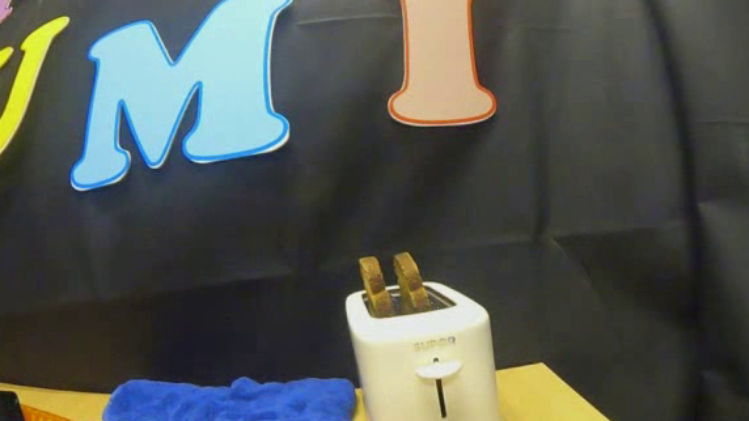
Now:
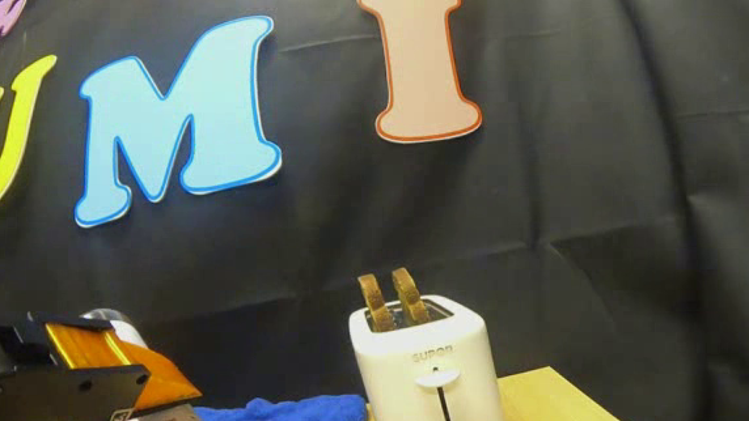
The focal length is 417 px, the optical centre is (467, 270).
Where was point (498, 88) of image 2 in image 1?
[515, 78]
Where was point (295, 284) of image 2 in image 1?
[292, 261]
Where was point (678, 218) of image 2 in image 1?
[686, 224]
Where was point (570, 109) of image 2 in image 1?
[586, 105]
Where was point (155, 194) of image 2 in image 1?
[155, 160]
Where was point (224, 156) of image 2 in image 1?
[230, 125]
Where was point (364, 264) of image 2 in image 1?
[365, 246]
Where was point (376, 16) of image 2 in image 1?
out of view
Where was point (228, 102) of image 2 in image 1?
[239, 72]
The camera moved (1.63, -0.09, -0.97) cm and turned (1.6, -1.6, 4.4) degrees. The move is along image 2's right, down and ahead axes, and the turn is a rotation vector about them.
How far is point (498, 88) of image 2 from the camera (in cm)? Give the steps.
Same point in image 1: (515, 78)
Lens distortion: too large to triangulate
Estimated depth ≈ 58.9 cm
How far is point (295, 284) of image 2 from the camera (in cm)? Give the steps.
Same point in image 1: (292, 261)
Lens distortion: too large to triangulate
Estimated depth ≈ 51.9 cm
